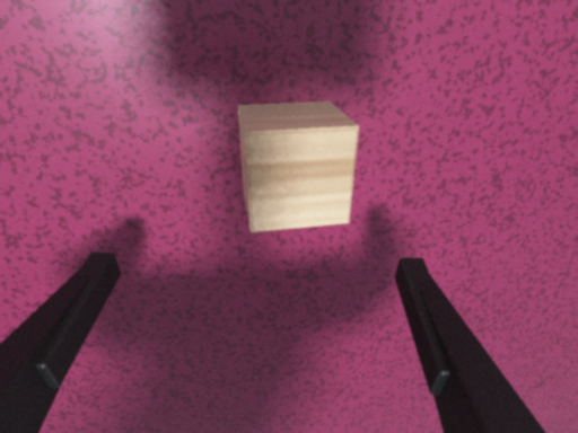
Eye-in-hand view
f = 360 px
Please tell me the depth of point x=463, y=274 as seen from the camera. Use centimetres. That's 18.6 centimetres.
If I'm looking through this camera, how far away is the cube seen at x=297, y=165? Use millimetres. Roughly 103 millimetres.
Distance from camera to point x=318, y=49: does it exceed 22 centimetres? no
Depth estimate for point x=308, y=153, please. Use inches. 4.0 inches, roughly.
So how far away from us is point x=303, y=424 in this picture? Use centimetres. Looks like 22.9 centimetres.
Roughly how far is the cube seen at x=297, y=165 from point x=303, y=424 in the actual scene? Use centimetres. Approximately 19.4 centimetres.
